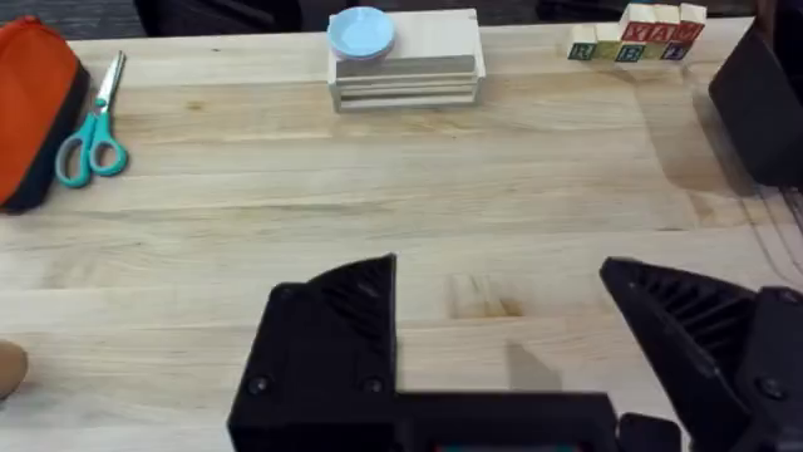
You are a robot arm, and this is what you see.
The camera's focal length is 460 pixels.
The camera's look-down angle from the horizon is 65 deg.
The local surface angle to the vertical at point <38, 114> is 28 deg.
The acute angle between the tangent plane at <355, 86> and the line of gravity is 10 deg.
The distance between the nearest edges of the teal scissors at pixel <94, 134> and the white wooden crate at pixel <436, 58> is 25.1cm.
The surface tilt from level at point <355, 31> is 2 deg.
